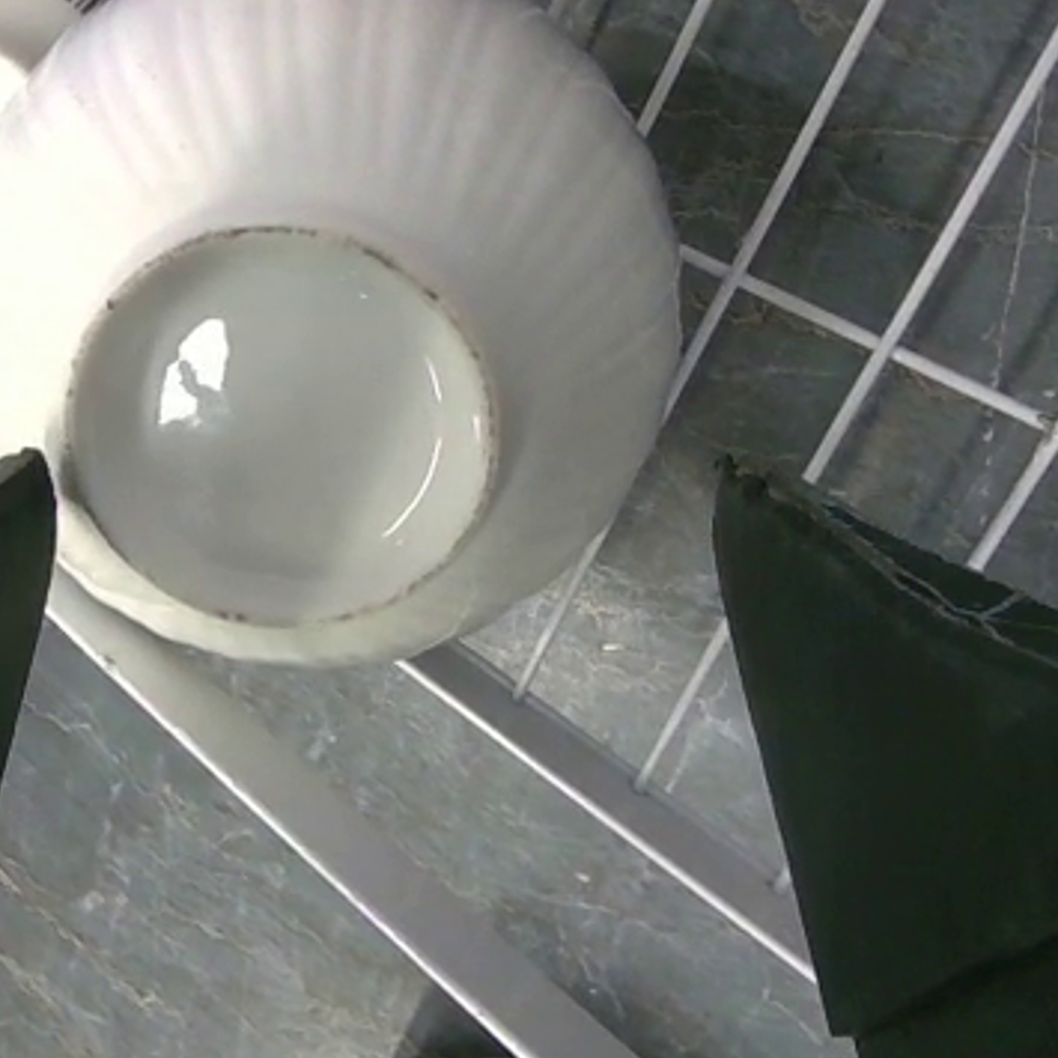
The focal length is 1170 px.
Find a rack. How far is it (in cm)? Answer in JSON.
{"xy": [409, 907], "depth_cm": 15.1}
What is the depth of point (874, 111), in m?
0.22
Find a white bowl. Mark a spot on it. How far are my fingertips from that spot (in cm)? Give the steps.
Where the fingertips would meet: at (378, 493), depth: about 14.9 cm
White bowl: at (317, 284), depth: about 13.7 cm
Ahead = object depth - fingertip depth = 13.7 - 14.9 = -1.2 cm
Right of the fingertips: about -0.7 cm
Down from the fingertips: about -2.6 cm
Distance = sqrt(ahead^2 + right^2 + down^2) = sqrt((-1.2)^2 + (-0.7)^2 + (-2.6)^2) = 2.9 cm
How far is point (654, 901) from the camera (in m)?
0.24
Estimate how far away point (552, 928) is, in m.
0.26
